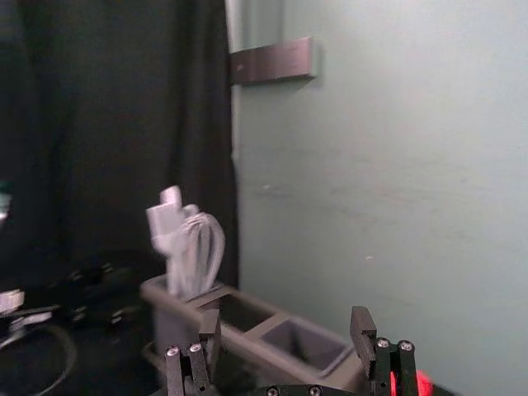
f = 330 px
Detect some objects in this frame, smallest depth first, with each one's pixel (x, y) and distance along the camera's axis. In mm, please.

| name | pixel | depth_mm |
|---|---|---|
| gray desk organizer | [284, 347] | 284 |
| white charging cable | [196, 256] | 352 |
| black curtain | [132, 98] | 820 |

